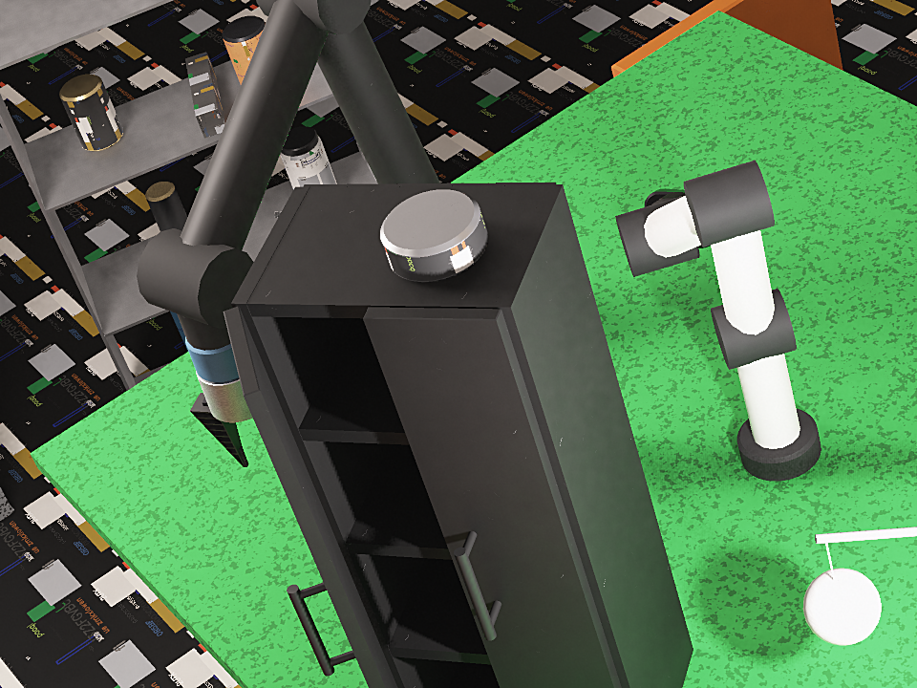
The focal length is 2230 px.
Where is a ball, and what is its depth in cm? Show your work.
Pixel: (842, 607)
Edges: (803, 606), (880, 606)
Size in pixels = 880 - 803 = 77 px
Physical size ≈ 6.5 cm
Depth = focal length * physical size / size in pixels = 2230 * 6.5 / 77 = 188.2 cm
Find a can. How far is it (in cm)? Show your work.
Pixel: (434, 235)
Edges: (386, 252), (483, 219)
Size in pixels = sqrt((483 - 386)^2 + (252 - 219)^2) = 102 px
Physical size ≈ 8.3 cm
Depth = focal length * physical size / size in pixels = 2230 * 8.3 / 102 = 181.5 cm
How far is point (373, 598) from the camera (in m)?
2.104
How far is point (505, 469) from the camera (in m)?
1.882
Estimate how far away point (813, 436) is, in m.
2.385
